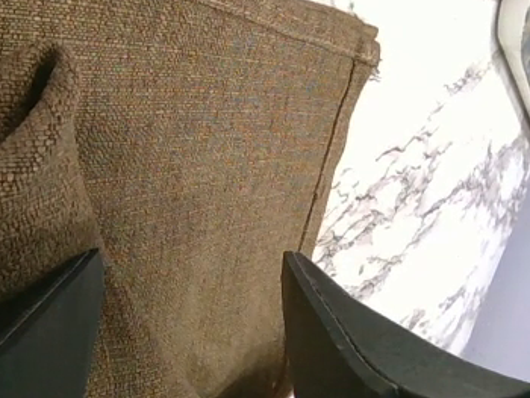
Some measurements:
the brown cloth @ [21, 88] forward offset from the gripper tips along the gripper's pointing direction	0.2 inches
